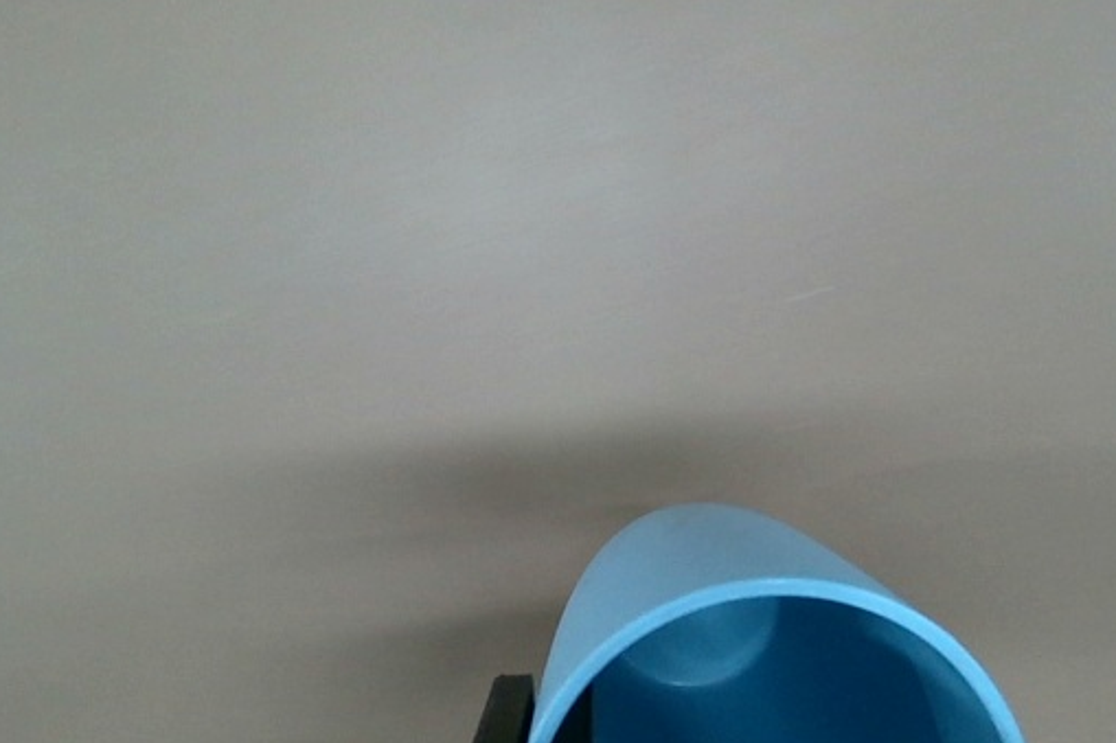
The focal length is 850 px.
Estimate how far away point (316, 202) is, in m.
0.26
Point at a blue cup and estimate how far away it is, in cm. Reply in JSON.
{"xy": [744, 660], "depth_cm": 23.0}
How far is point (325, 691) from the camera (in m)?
0.28
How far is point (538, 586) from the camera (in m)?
0.28
